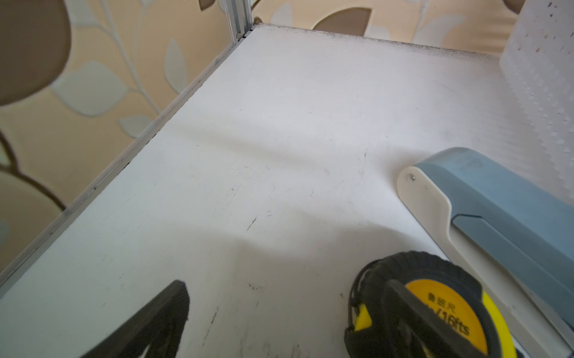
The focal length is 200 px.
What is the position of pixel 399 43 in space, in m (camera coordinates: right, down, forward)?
(0.183, -0.206, 0.325)

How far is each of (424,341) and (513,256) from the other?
3.43 inches

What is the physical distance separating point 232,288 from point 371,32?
1.390 feet

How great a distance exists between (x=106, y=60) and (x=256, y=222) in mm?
246

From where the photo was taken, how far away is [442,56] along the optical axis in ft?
0.971

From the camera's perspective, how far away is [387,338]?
9.7 cm

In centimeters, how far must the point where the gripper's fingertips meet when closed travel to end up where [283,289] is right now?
4.9

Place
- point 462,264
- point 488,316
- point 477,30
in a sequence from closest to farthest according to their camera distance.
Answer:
point 488,316 < point 462,264 < point 477,30

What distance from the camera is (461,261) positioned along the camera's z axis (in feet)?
0.451

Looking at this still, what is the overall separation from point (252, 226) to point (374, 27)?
38.2 centimetres

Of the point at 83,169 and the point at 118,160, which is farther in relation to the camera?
the point at 118,160

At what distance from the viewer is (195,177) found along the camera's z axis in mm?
191

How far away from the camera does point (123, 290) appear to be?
14.1cm

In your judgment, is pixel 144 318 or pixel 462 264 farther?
pixel 462 264

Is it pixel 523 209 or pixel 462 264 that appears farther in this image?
pixel 462 264

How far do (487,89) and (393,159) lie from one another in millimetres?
177

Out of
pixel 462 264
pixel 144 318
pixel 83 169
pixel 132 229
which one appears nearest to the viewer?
pixel 144 318

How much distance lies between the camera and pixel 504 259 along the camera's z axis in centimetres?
11.3

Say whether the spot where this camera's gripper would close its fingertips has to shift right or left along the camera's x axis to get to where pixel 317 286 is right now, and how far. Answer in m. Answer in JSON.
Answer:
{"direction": "right", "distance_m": 0.023}

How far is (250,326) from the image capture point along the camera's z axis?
0.128m

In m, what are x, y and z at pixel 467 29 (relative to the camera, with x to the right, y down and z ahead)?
(0.275, -0.212, 0.304)

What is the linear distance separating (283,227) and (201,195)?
8.0 centimetres

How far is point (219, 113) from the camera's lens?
242mm

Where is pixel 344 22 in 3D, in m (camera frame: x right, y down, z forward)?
(0.104, -0.261, 0.357)

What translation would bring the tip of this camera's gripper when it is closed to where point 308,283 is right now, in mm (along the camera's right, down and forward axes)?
(17, 18, 46)

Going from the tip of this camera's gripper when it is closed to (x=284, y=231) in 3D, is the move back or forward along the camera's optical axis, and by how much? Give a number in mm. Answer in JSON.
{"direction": "forward", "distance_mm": 67}

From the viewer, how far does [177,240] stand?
0.159 meters
